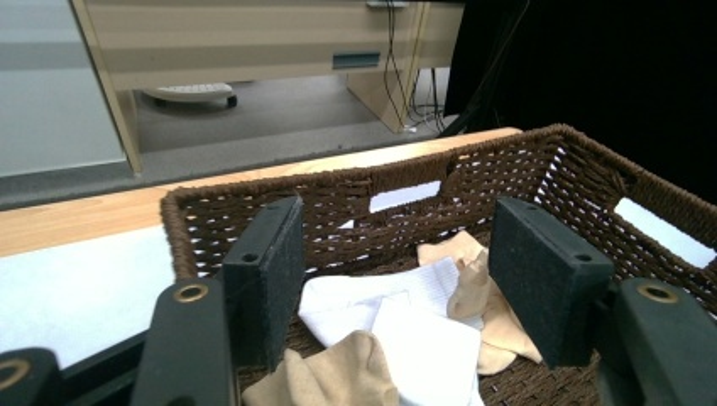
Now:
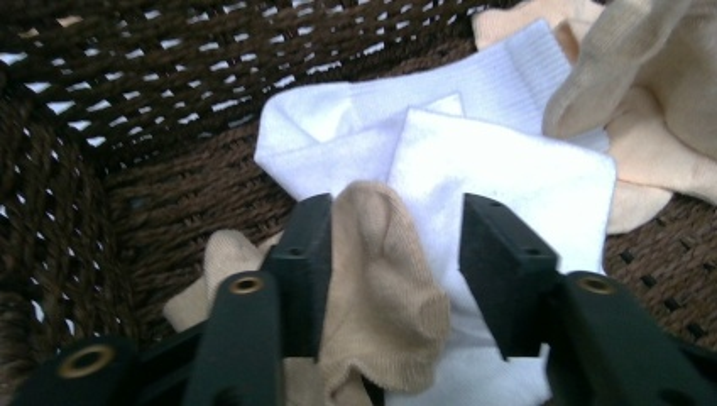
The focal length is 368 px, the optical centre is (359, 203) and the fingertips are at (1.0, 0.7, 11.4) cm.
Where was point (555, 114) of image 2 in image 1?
[451, 307]
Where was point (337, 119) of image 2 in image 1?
[342, 297]
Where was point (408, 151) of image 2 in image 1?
[380, 319]
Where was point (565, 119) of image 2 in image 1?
[457, 310]
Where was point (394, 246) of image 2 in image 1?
[374, 362]
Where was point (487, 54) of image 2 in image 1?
[423, 269]
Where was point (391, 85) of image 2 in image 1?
[372, 281]
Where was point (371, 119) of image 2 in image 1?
[360, 298]
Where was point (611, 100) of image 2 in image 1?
[480, 302]
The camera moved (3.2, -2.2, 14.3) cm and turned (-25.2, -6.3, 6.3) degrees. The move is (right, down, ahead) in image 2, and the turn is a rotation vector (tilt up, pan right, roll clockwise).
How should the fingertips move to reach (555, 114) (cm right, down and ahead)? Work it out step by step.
Same point in image 1: (451, 307)
Lens distortion: small
With the camera's turn undone = (451, 307) rotated by (25.2, 6.3, -6.3) degrees = (496, 130)
Parallax in x = 496 - 555 = -59 px
Pixels from centre = 496 - 359 = 137 px
Depth = (focal length * move right - pixels from centre * move ahead) / parallax = (368 * 3.2 - 137 * 14.3) / (-59) = (1177.6 - 1959.1) / (-59) = -781.5 / (-59) = 13.2 cm
Right of the camera = (x - centre x) * depth / focal length = (555 - 359) * 13.2 / 368 = 7.0 cm
Down from the camera = (y - centre y) * depth / focal length = (114 - 203) * 13.2 / 368 = -3.2 cm
Offset = (right, down, depth) - fingertips = (7.0, -3.2, 13.2) - (1.0, 0.7, 11.4) = (6.0, -3.9, 1.8) cm
Is that point where the fingertips would close? no
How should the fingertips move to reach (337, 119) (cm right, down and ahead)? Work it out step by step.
Same point in image 1: (342, 297)
Lens distortion: small
With the camera's turn undone = (342, 297) rotated by (25.2, 6.3, -6.3) degrees = (384, 132)
Parallax in x = 384 - 337 = 47 px
Pixels from centre = 384 - 359 = 25 px
Depth = (focal length * move right - pixels from centre * move ahead) / parallax = (368 * 3.2 - 25 * 14.3) / 47 = (1177.6 - 357.5) / 47 = 820.1 / 47 = 17.4 cm
Right of the camera = (x - centre x) * depth / focal length = (337 - 359) * 17.4 / 368 = -1.0 cm
Down from the camera = (y - centre y) * depth / focal length = (119 - 203) * 17.4 / 368 = -4.0 cm
Offset = (right, down, depth) - fingertips = (-1.0, -4.0, 17.4) - (1.0, 0.7, 11.4) = (-2.0, -4.7, 6.0) cm
Is that point where the fingertips would close? no
